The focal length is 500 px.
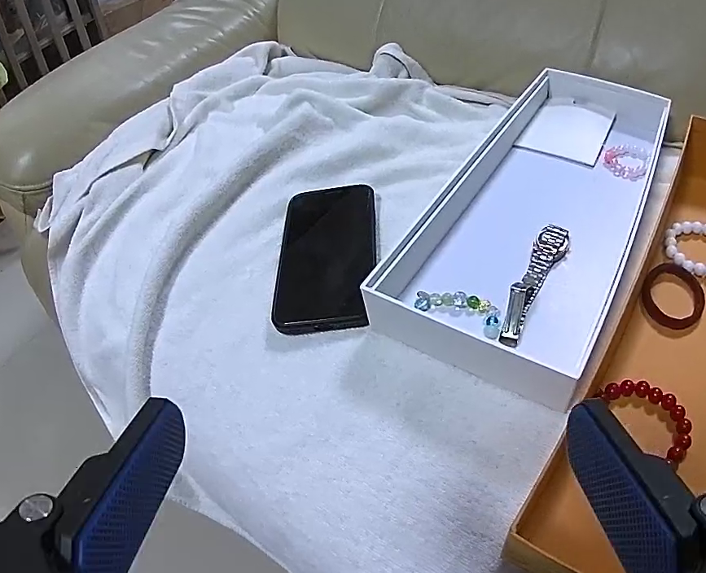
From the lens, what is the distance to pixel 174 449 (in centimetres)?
10.9

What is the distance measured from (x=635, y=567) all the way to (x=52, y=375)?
105.2 centimetres

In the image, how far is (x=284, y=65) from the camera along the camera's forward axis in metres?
0.650

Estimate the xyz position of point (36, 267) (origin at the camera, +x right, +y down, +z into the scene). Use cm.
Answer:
(-37.5, -1.9, 50.9)

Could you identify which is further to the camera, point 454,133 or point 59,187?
point 59,187

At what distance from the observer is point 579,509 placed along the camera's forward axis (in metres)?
0.220

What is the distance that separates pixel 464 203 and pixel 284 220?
0.478ft

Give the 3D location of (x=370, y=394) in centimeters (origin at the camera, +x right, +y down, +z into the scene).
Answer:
(1.1, 6.6, 30.0)

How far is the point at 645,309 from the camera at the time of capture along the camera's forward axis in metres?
0.288

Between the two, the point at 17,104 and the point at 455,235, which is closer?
the point at 455,235

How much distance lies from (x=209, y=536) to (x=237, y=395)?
0.450 m

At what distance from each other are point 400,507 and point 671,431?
158 millimetres

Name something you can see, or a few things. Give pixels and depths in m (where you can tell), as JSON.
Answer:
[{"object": "black phone", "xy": [326, 257], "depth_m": 0.366}, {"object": "silver watch", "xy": [537, 269], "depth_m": 0.320}, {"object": "glass bead bracelet", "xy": [454, 303]}, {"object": "white box", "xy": [438, 229], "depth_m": 0.352}, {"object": "pink bracelet", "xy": [627, 159]}, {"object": "white towel", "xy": [210, 212], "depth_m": 0.420}]

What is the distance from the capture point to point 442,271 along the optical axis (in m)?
0.340

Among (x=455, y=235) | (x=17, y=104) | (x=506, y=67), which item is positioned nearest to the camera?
(x=455, y=235)

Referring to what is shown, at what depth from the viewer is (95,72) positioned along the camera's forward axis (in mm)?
599

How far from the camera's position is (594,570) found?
0.197m

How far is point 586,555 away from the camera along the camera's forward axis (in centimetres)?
20.3
